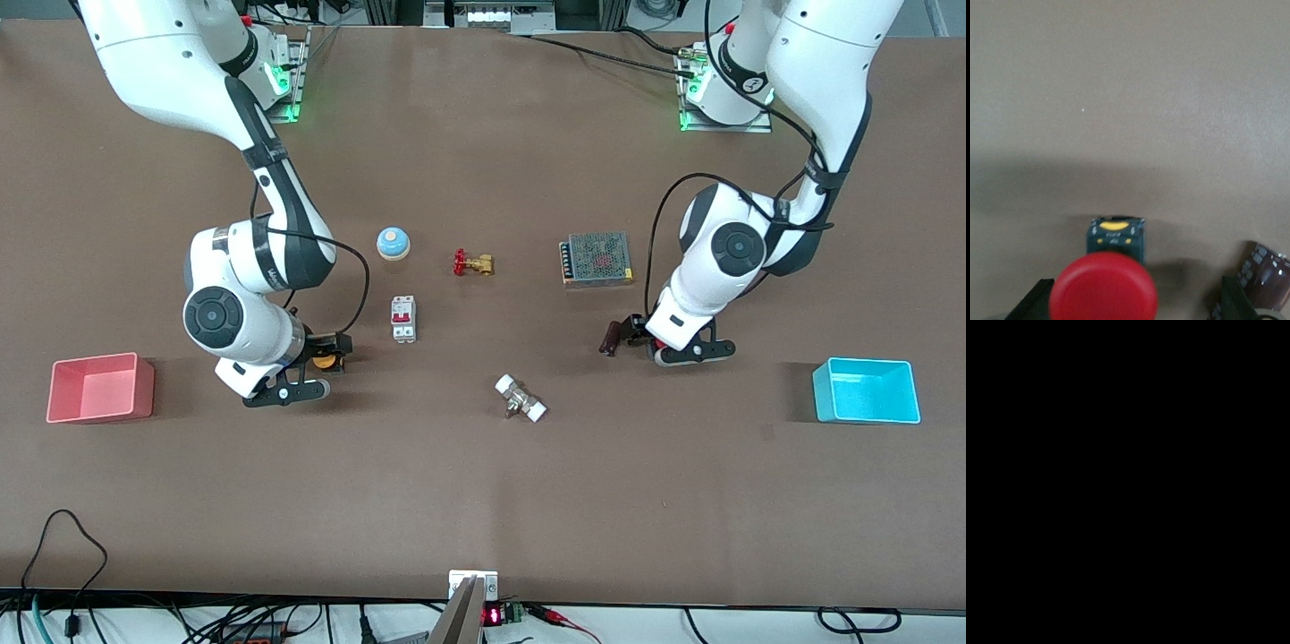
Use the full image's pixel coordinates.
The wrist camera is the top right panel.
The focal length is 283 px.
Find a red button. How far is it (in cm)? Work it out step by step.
Location: (1103, 300)
Endpoints: (1049, 300), (1157, 300)
Apparent size = 1157 - 1049 = 108 px
True size ≈ 3.8 cm
Distance from the camera = focal length * true size / apparent size = 283 * 3.8 / 108 = 10.0 cm
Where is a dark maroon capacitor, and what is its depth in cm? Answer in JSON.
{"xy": [1272, 272], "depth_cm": 15.7}
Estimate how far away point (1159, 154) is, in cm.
17.0
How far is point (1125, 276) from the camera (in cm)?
9.7
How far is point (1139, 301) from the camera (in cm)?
9.8
